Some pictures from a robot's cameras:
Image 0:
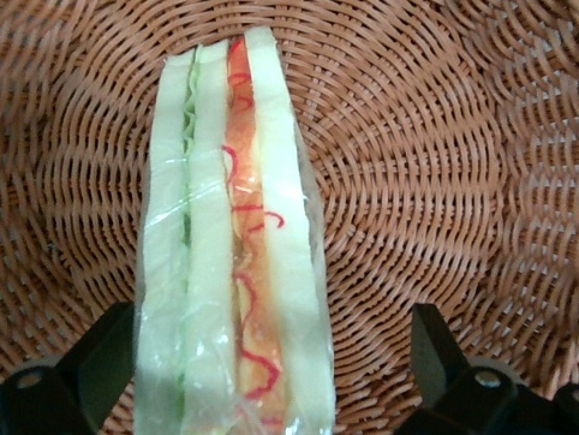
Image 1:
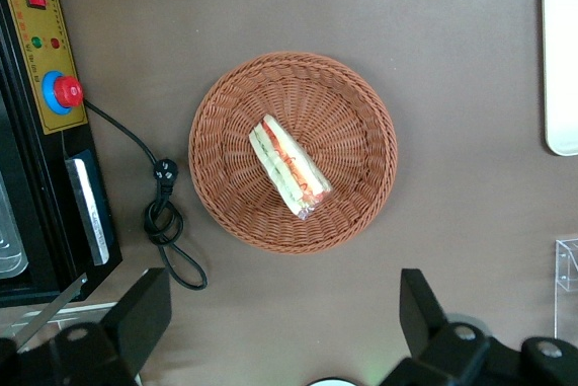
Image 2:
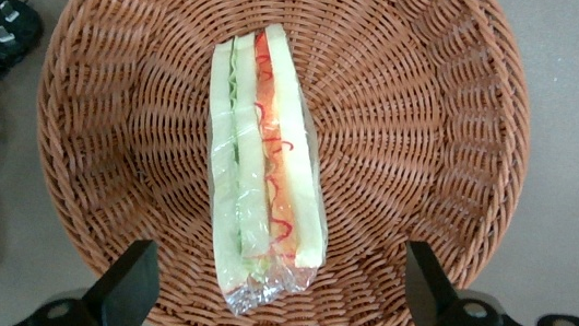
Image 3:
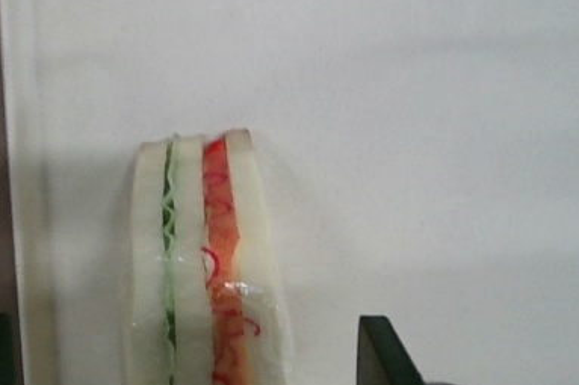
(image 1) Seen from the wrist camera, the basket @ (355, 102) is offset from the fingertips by 6.9cm to the right.
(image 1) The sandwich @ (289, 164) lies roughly 35.5cm from the fingertips.
